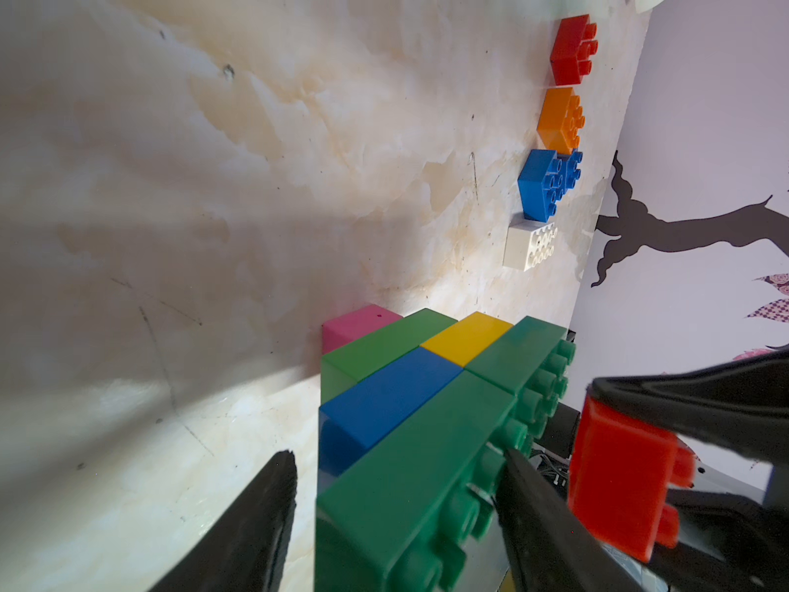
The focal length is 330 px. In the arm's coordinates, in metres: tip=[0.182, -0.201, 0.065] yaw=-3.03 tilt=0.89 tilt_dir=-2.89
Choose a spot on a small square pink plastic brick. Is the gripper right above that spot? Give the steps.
Small square pink plastic brick: at (354, 325)
Where the gripper would land: (392, 471)
Error right in the image: about 0.030 m (measured in the arm's xy plane; from this camera angle, the point appears left of the landing spot)
Error up in the image: about 0.018 m
Image right, in the arm's axes = (cos(yaw), sin(yaw)) = (cos(-3.03), sin(-3.03)) = (-0.994, -0.111)
Image up, in the arm's axes = (-sin(yaw), cos(yaw)) = (0.111, -0.994)
Move = error right * image right + error up * image up = 0.030 * (-0.994, -0.111) + 0.018 * (0.111, -0.994) = (-0.028, -0.021) m
New position = tip + move = (0.182, -0.201) + (-0.028, -0.021) = (0.154, -0.222) m
Length of the move = sqrt((-0.028)^2 + (-0.021)^2) = 0.035 m
Lined up (within 0.02 m)? 0.035 >= 0.02, so no
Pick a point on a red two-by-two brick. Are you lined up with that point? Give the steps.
Red two-by-two brick: at (574, 46)
Where the gripper would land: (392, 471)
Error right in the image: about 0.254 m
Error up in the image: about 0.150 m
Image right, in the arm's axes = (cos(yaw), sin(yaw)) = (cos(-3.03), sin(-3.03)) = (-0.994, -0.111)
Image up, in the arm's axes = (-sin(yaw), cos(yaw)) = (0.111, -0.994)
Move = error right * image right + error up * image up = 0.254 * (-0.994, -0.111) + 0.150 * (0.111, -0.994) = (-0.236, -0.177) m
New position = tip + move = (0.182, -0.201) + (-0.236, -0.177) = (-0.054, -0.378) m
Length of the move = sqrt((-0.236)^2 + (-0.177)^2) = 0.295 m
Lined up (within 0.02 m)? 0.295 >= 0.02, so no
